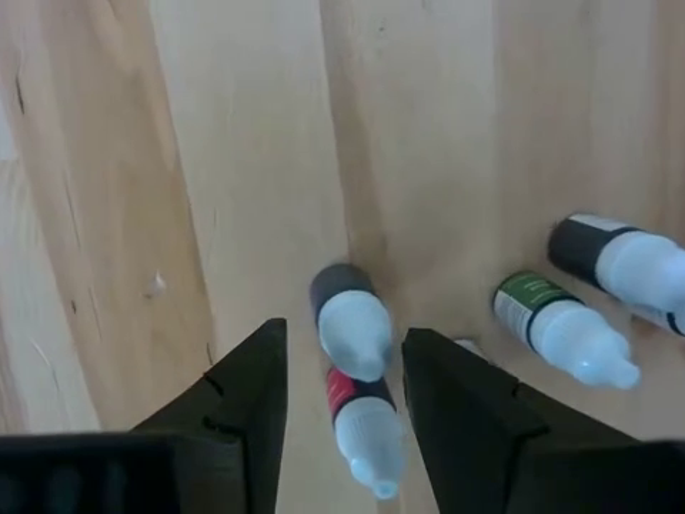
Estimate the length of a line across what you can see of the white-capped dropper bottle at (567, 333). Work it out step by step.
Real span ~ 1.6 cm
Edges: (549, 361), (586, 307)
Span in pixels = sqrt((586 - 549)**2 + (361 - 307)**2) = 65 px
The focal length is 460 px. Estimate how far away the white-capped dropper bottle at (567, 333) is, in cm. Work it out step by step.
Depth = focal length * real span / span in pixels = 460 * 1.6 / 65 = 11.3 cm
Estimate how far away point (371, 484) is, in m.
0.108
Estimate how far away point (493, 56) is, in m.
0.124
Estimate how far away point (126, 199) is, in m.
0.128
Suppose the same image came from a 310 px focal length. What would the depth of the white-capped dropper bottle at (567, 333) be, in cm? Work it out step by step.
Depth = focal length * real span / span in pixels = 310 * 1.6 / 65 = 7.6 cm
